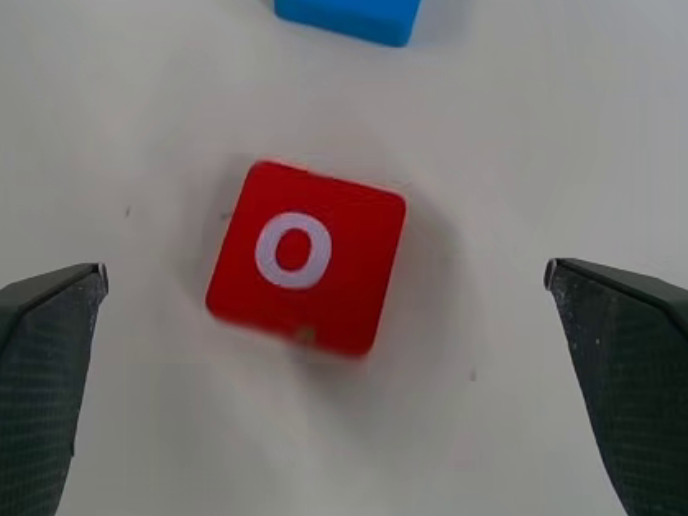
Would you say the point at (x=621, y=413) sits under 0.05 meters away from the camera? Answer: nope
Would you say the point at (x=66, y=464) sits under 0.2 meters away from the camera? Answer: yep
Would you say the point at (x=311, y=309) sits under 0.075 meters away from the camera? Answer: nope
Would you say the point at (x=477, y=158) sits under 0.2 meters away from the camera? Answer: yep
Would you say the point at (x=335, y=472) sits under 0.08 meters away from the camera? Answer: nope
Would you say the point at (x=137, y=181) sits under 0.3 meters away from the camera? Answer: yep
